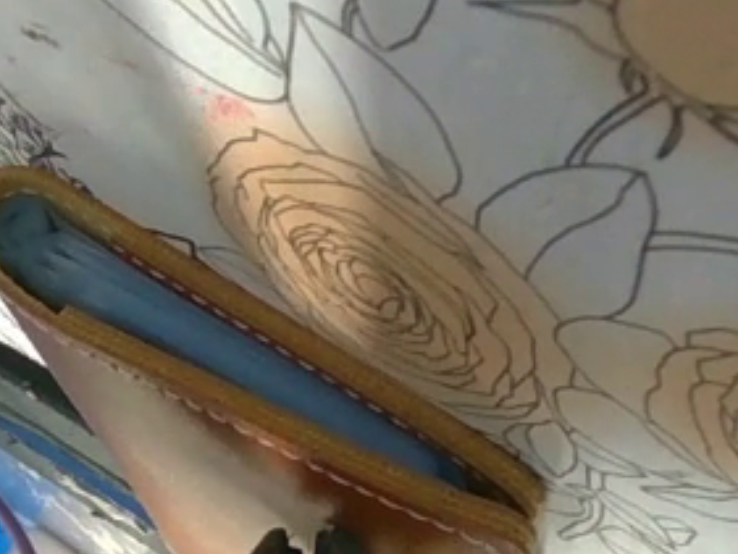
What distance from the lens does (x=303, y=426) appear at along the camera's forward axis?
4.82 inches

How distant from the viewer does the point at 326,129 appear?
0.088 m

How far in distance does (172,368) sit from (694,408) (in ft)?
0.198

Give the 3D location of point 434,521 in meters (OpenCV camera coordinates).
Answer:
(0.007, 0.026, 0.119)

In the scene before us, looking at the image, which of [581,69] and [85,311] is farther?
[85,311]

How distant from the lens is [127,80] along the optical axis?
103mm

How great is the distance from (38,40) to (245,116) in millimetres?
26

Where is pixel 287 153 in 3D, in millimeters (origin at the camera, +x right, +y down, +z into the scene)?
(-7, -10, 95)

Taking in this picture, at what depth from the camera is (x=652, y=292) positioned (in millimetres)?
79

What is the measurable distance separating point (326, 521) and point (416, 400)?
0.076 feet

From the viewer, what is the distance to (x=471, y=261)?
9.1cm

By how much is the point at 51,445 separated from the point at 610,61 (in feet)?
0.986

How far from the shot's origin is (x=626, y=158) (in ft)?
0.227

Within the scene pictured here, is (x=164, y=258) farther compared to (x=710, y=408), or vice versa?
(x=164, y=258)

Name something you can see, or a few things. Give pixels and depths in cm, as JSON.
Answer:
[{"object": "card holder", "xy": [245, 429], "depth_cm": 12.5}]

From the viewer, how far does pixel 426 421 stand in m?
0.121

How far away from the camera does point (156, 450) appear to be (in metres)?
0.146

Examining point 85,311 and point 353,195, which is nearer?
point 353,195
